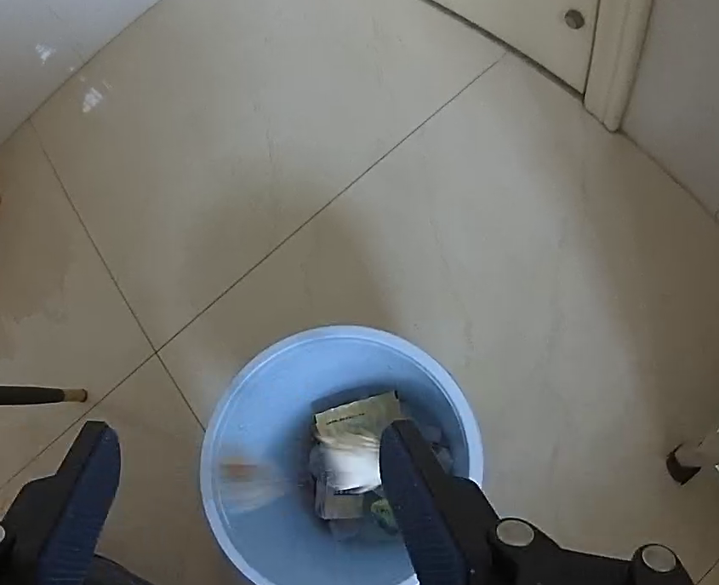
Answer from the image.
From where this photo was taken, how far away is the surface at (556, 150) in meters? Leave out the unit.
=> 0.778
In terms of distance from the camera, does the surface at (135, 223) exceed the surface at (422, 560)? (Y/N)
=> Y
Could you tell me how far apart the surface at (422, 560) and the surface at (135, 223) really are in meters? Leave out the unit.
=> 0.906
